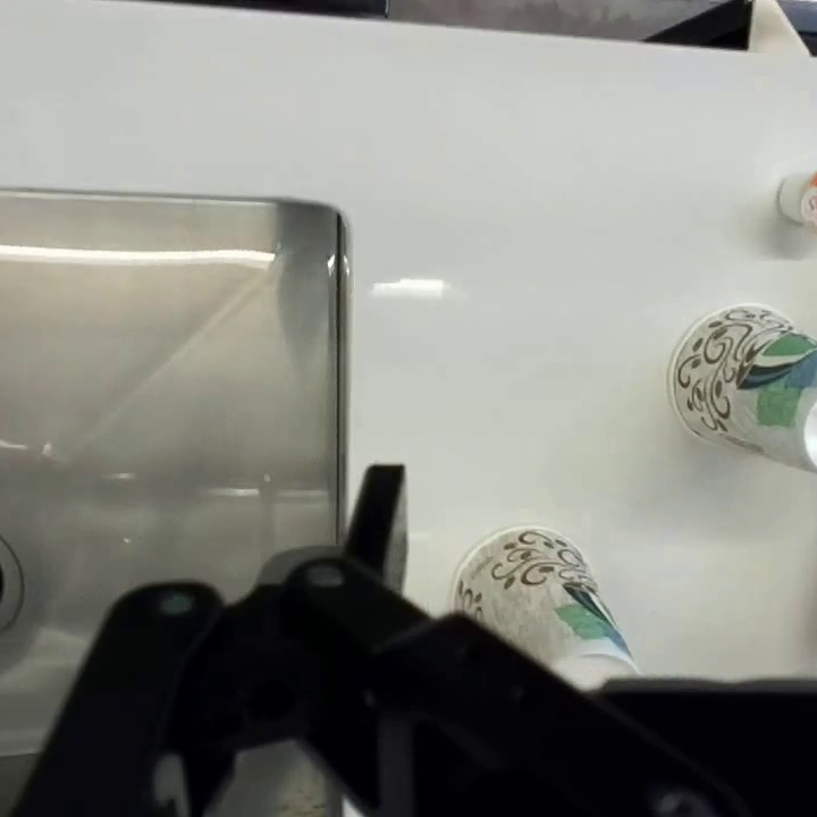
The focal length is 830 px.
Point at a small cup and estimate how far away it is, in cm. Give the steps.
Position in the image: (768, 395)
Edges: (779, 462), (816, 341)
Size in the image = √((816 − 779)² + (462 − 341)²) = 127 px
True size ≈ 5.8 cm
Depth = focal length × true size / size in the image = 830 × 5.8 / 127 = 37.9 cm
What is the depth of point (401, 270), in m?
0.425
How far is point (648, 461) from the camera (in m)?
0.478
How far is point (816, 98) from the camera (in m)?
0.441
